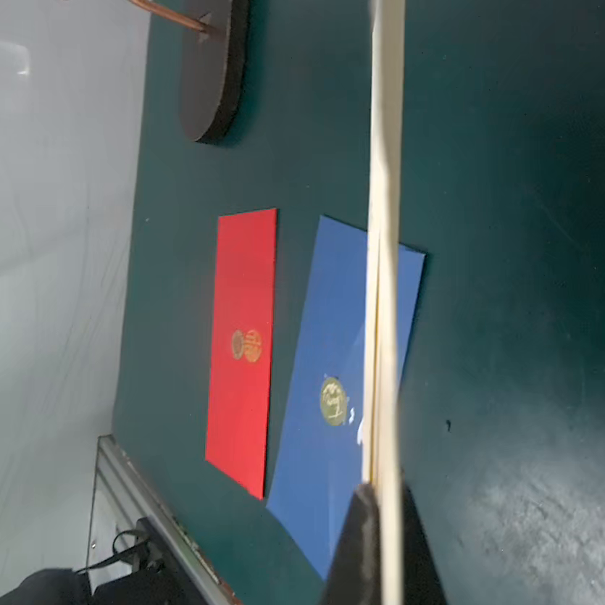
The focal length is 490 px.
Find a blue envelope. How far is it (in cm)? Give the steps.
Position in the image: (317, 480)
Edges: (302, 551), (361, 230)
Apparent size = √((361 − 302)² + (551 − 230)²) = 326 px
Real size ≈ 21.6 cm
Distance from the camera = focal length × real size ÷ apparent size = 490 × 21.6 ÷ 326 = 32.5 cm
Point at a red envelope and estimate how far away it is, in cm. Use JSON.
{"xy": [245, 266], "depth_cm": 43.8}
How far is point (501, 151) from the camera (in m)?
0.253
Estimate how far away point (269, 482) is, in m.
0.383
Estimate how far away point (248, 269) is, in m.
0.433
